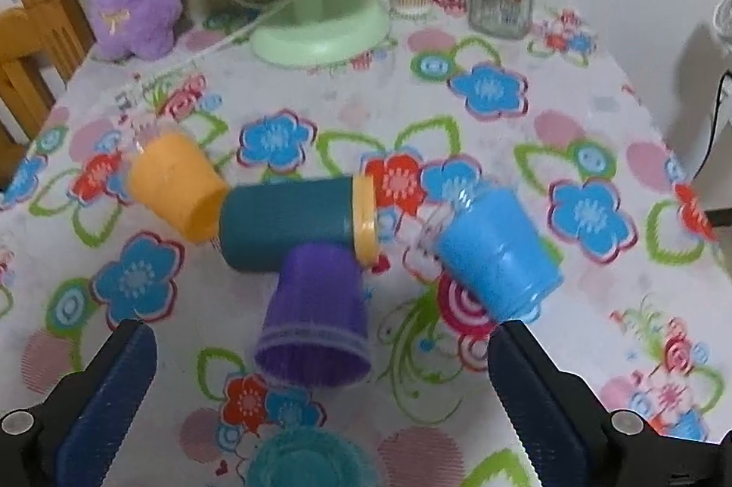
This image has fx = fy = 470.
If the left and right halves of the photo were swapped, would the purple plush toy end up in the left half?
no
If this scene were split into depth-ordered layers for compositing, would the layer for the purple plush toy sit below the layer for the purple cup located at (322, 356)?
yes
To pan the camera from the purple cup located at (322, 356) toward the purple plush toy, which way should it not turn, left or right?
right
If the orange cup located at (171, 176) and the purple cup located at (322, 356) swapped places, would the orange cup located at (171, 176) end up farther left in the picture?
no
